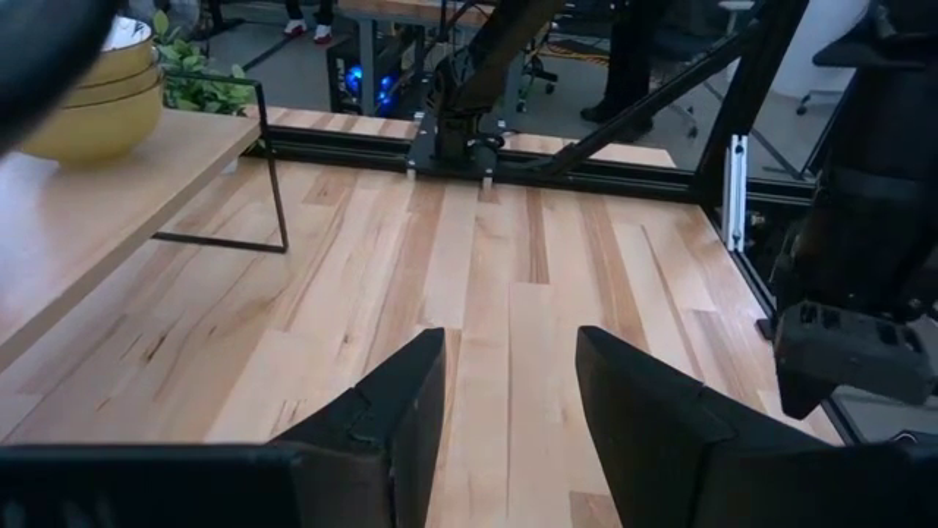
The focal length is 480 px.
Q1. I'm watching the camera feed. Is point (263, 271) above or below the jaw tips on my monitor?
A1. above

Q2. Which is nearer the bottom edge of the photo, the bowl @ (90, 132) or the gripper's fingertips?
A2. the gripper's fingertips

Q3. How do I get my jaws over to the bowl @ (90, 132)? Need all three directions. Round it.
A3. left: 10 inches, up: 1 inch, forward: 9 inches

